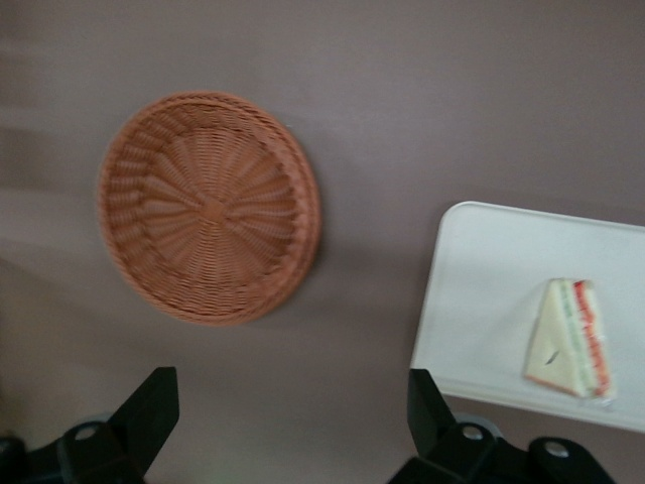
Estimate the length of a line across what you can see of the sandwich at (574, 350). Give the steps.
Physical span ~ 15.3 cm
Opposite edges: (567, 393), (586, 281)
Span in the image = sqrt((586 - 567)**2 + (393 - 281)**2) = 114 px
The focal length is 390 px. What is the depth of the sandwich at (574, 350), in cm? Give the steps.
Distance = focal length * physical span / span in the image = 390 * 15.3 / 114 = 52.3 cm
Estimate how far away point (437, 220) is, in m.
0.506
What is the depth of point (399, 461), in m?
0.578
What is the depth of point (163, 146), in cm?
51.7
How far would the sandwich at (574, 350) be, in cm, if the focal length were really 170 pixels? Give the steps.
Distance = focal length * physical span / span in the image = 170 * 15.3 / 114 = 22.8 cm
